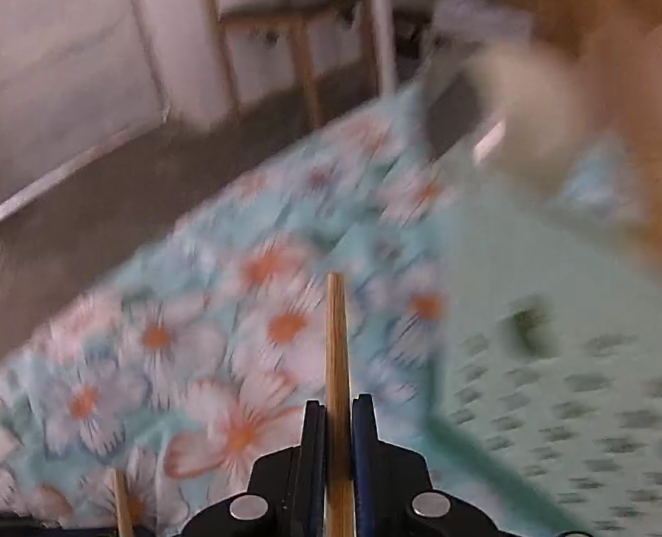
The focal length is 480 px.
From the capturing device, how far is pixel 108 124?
1.608m

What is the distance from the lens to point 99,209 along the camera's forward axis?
133.4 cm

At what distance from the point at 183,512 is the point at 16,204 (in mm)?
1729

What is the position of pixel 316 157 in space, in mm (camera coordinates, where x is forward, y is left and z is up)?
(387, 12, 92)

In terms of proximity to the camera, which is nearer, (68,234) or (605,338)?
(605,338)

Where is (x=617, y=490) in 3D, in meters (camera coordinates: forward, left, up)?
(0.123, -0.093, -0.070)

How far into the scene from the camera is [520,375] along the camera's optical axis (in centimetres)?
13.5

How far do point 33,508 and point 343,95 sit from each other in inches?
65.39

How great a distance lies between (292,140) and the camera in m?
1.440

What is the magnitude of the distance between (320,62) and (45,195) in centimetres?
116.8

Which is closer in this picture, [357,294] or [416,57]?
[357,294]

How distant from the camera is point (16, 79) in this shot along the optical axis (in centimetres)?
128.5

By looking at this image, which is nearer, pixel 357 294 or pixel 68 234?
pixel 357 294

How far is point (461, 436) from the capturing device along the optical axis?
0.189 metres

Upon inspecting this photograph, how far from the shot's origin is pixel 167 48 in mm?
1471

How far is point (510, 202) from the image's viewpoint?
10.2 centimetres

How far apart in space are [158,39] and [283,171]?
1.398 metres

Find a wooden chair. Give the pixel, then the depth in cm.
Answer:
(278, 12), 122.6 cm
